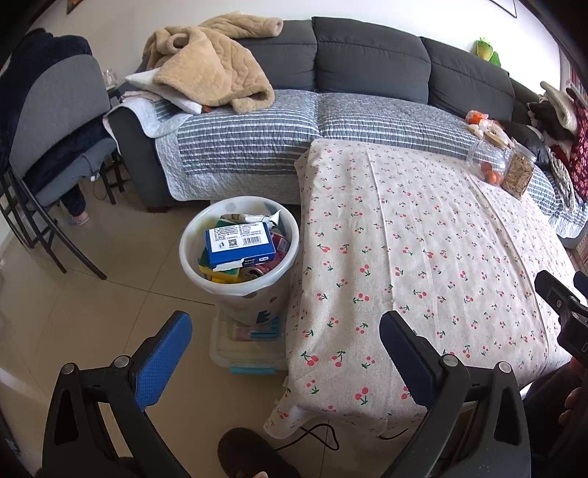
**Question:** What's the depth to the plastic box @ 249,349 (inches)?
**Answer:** 15.5 inches

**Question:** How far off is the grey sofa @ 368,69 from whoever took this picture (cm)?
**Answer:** 72.5 centimetres

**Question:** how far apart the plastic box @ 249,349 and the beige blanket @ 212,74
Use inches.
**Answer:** 32.0 inches

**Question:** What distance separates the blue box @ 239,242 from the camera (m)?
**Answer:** 0.306 metres

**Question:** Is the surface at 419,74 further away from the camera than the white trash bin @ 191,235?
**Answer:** yep

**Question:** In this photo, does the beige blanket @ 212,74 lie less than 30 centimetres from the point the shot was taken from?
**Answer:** nope

